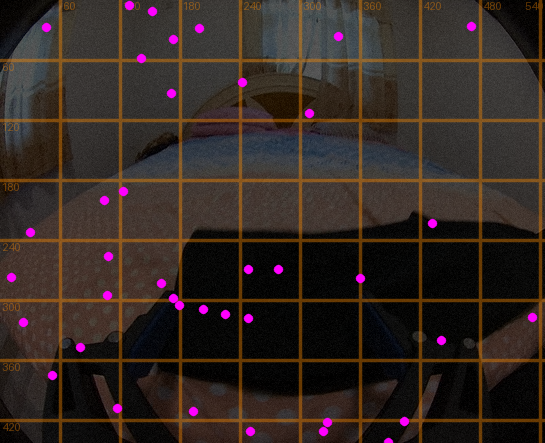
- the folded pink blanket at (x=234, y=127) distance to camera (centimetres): 129.8
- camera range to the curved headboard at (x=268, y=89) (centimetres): 150.7
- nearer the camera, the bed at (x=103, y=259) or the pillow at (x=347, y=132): bed
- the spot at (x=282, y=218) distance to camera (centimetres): 26.6
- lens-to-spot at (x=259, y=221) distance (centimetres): 25.7
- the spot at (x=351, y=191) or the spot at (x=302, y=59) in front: spot at (x=351, y=191)
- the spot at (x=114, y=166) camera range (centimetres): 140.2
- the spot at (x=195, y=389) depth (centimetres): 8.9
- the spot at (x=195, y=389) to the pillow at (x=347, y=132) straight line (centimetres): 171.7
